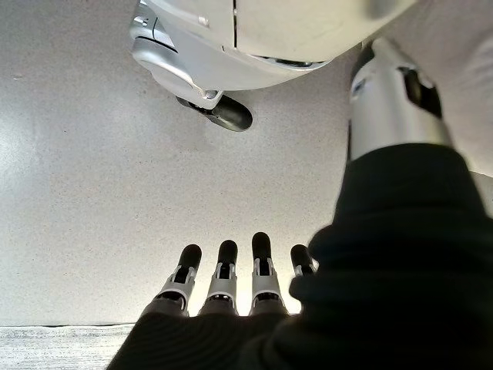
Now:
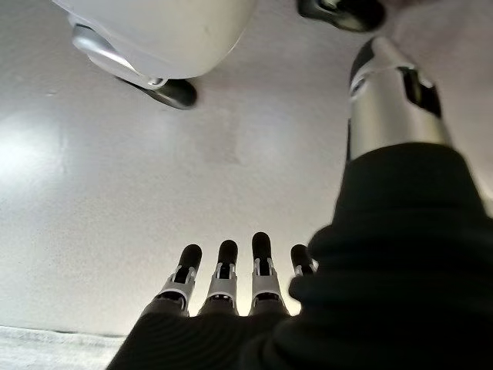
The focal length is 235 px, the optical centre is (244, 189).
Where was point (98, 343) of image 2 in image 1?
[92, 333]
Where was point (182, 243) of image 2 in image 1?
[173, 228]
